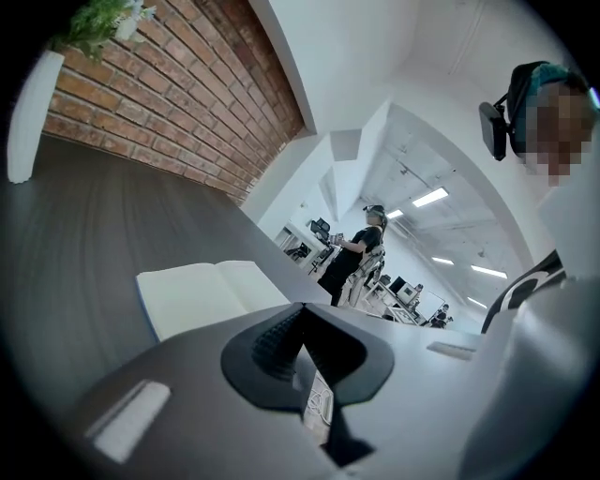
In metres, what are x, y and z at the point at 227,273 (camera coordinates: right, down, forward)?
(-0.155, 0.074, 0.271)

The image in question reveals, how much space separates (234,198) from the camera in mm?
845

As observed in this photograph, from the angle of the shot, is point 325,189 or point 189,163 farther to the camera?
point 325,189

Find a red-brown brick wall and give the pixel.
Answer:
(178, 103)

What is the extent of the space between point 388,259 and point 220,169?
5.124 m

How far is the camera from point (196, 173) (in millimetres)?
533

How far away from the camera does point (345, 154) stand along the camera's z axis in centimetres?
102.9

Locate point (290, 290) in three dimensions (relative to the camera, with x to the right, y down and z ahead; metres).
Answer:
(-0.035, 0.159, 0.413)

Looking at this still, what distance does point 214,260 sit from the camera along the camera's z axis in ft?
0.955

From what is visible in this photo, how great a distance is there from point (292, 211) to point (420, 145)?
2498 mm

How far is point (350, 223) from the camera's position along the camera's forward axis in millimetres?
4415

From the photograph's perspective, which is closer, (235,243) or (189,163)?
(235,243)

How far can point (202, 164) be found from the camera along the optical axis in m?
0.528

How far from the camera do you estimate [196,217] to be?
0.362 m

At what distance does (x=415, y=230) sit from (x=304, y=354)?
553.8 centimetres

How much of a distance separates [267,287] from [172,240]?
9.71 inches

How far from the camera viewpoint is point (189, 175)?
0.510 m

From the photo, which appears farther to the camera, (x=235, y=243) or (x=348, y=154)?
(x=348, y=154)
